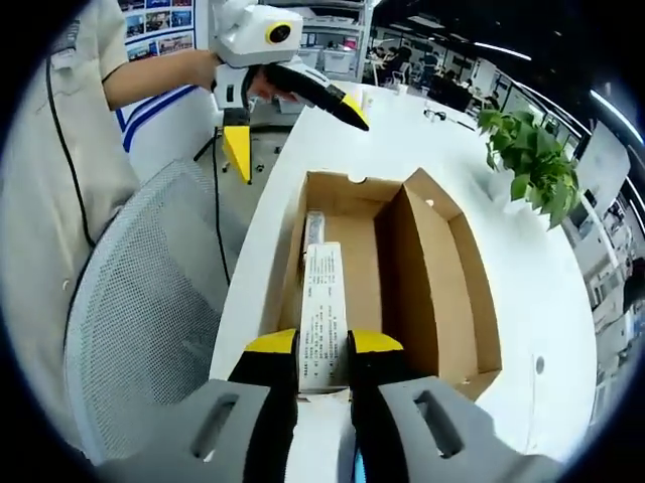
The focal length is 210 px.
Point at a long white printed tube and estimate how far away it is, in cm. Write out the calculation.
Position in the image: (323, 311)
Edge pixels: (300, 319), (346, 319)
Size in pixels = 346 - 300 = 46 px
True size ≈ 2.7 cm
Depth = focal length * true size / size in pixels = 210 * 2.7 / 46 = 12.3 cm
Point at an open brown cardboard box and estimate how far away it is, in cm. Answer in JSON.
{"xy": [442, 291], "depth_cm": 22.1}
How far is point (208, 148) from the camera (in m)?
1.880
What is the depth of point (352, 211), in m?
0.364
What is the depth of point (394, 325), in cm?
25.6
